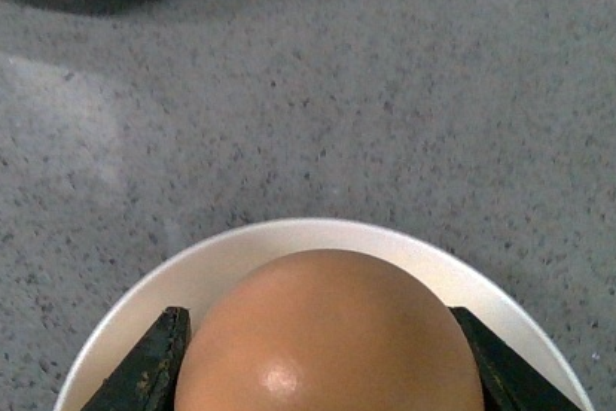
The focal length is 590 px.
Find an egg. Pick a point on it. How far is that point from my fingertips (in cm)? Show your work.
Where the fingertips would meet: pixel (301, 328), depth ≈ 10.0 cm
Egg: pixel (331, 407), depth ≈ 7.0 cm
Forward = object depth − fingertip depth = 7.0 − 10.0 = -3.0 cm
Right of the fingertips ≈ 0.1 cm
Down from the fingertips ≈ 0.3 cm
Straight-line distance = √(forward² + right² + down²) = √((-3.0)² + 0.1² + 0.3²) = 3.0 cm
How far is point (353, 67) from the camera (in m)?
0.319
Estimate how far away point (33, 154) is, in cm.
28.7
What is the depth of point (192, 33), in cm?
32.5
